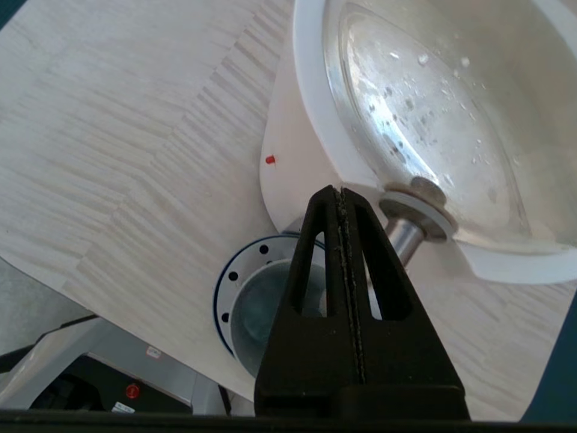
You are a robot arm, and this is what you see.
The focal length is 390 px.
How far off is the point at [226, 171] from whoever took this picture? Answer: 15.4 in.
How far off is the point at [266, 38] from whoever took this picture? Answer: 16.5 in.
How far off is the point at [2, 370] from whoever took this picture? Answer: 33.2 in.
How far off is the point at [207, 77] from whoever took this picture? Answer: 15.9 in.
